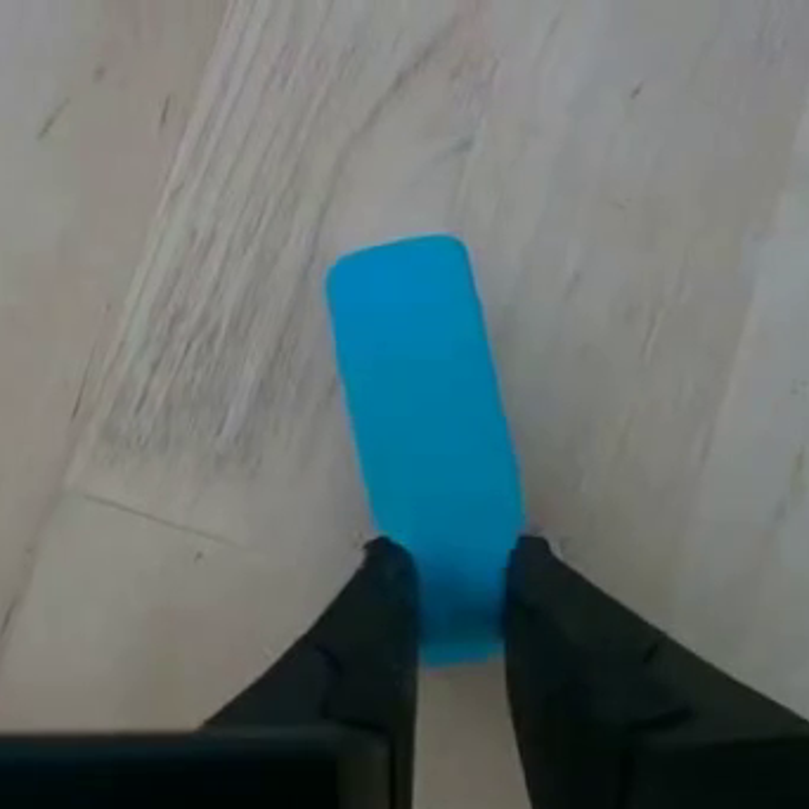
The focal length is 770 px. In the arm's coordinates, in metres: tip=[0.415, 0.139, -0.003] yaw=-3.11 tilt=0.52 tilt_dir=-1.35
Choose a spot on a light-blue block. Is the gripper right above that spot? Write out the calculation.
Light-blue block: at (426, 426)
Spot straight below the gripper: (450, 569)
Offset right in the picture: about -0.002 m
Offset up in the picture: about 0.018 m
Picture right, in the arm's axes = (cos(yaw), sin(yaw)) = (cos(-3.11), sin(-3.11)) = (-1.000, -0.032)
Picture up, in the arm's axes = (-sin(yaw), cos(yaw)) = (0.032, -1.000)
Move = offset right * picture right + offset up * picture up = -0.002 * (-1.000, -0.032) + 0.018 * (0.032, -1.000) = (0.003, -0.018) m
Target = tip + move = (0.415, 0.139) + (0.003, -0.018) = (0.418, 0.121) m
Length of the move = sqrt(0.003^2 + (-0.018)^2) = 0.018 m
Lined up (within 0.02 m)? 0.018 < 0.02, so yes
